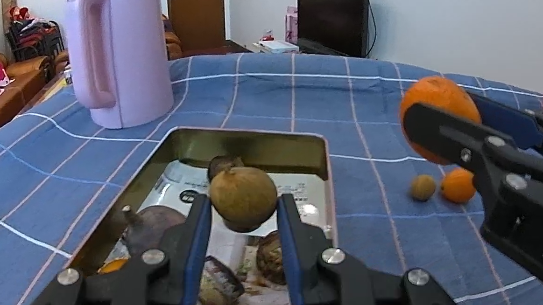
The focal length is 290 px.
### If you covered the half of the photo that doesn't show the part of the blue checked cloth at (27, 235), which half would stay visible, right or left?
left

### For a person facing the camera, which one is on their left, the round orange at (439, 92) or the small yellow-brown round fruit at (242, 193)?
the round orange

